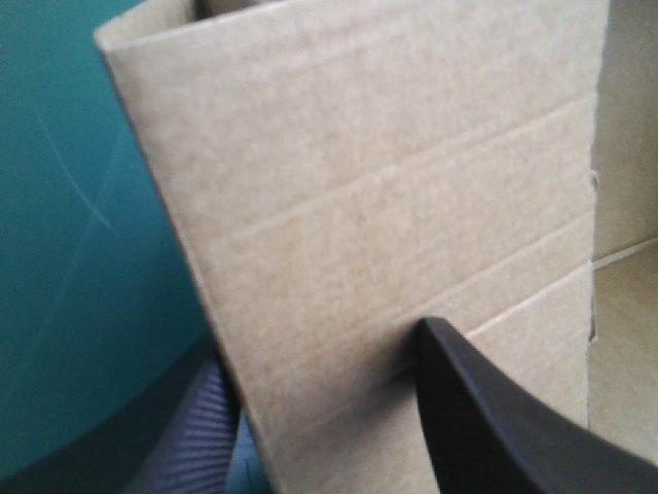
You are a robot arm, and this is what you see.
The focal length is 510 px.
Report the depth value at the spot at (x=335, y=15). 8cm or so.
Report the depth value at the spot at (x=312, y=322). 10cm or so.
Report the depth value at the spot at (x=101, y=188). 29cm or so.
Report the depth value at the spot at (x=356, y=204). 10cm or so.
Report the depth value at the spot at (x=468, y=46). 10cm or so.
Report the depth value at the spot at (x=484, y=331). 13cm or so.
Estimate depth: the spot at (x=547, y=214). Its depth is about 13cm.
